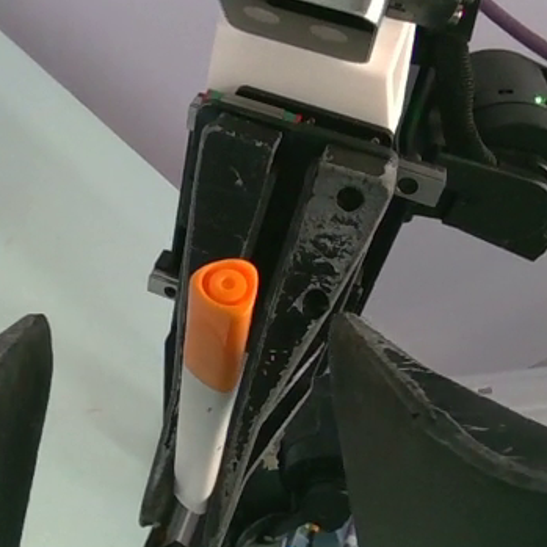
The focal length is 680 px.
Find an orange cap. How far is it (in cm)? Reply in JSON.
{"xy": [226, 282], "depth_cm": 12.3}
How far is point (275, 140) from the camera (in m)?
0.190
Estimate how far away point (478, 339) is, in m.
0.753
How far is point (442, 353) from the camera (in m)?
0.776
